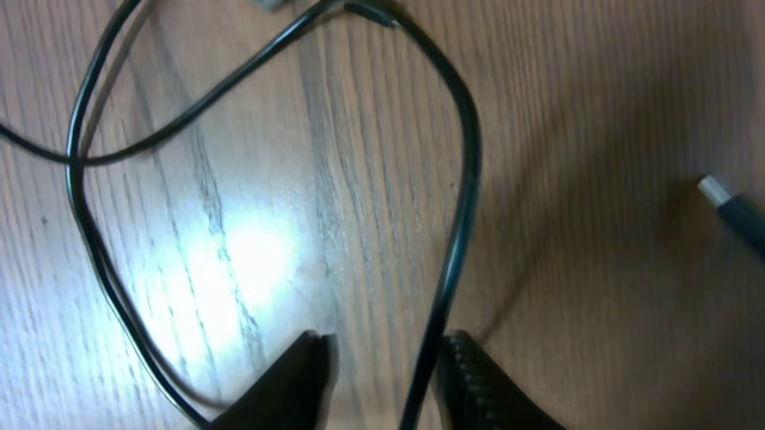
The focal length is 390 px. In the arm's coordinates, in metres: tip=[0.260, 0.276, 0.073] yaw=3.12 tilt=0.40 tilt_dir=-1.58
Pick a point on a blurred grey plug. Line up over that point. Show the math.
Blurred grey plug: pixel (717, 190)
Going straight down, the gripper lands at: (384, 277)
Gap right in the image ~ 0.148 m
Gap up in the image ~ 0.041 m
Image right, in the arm's axes = (cos(yaw), sin(yaw)) = (cos(3.12), sin(3.12)) = (-1.000, 0.022)
Image up, in the arm's axes = (-sin(yaw), cos(yaw)) = (-0.022, -1.000)
Move = gap right * image right + gap up * image up = 0.148 * (-1.000, 0.022) + 0.041 * (-0.022, -1.000) = (-0.149, -0.038) m
Goal = tip + move = (0.260, 0.276) + (-0.149, -0.038) = (0.111, 0.238) m
Length of the move = sqrt((-0.149)**2 + (-0.038)**2) = 0.154 m
Lined up before moving (within 0.02 m)? 0.154 >= 0.02, so no
